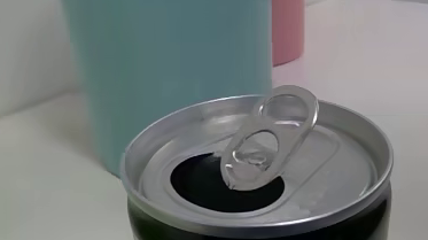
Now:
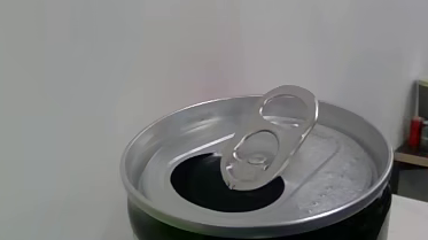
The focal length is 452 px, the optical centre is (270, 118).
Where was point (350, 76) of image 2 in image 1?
out of view
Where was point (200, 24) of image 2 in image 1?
out of view
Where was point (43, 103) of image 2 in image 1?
out of view
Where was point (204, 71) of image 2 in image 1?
out of view
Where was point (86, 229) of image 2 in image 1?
out of view
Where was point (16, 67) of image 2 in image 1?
out of view
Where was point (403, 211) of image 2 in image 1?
out of view
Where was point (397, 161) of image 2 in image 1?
out of view
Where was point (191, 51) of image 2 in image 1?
out of view
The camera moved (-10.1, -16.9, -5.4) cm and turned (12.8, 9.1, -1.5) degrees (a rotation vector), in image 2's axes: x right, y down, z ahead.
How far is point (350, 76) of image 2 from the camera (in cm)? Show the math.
In image 1: out of view, so can't triangulate
Depth by eye ≈ 111.9 cm
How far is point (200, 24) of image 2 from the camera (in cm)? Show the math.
In image 1: out of view, so can't triangulate
Depth by eye ≈ 59.9 cm
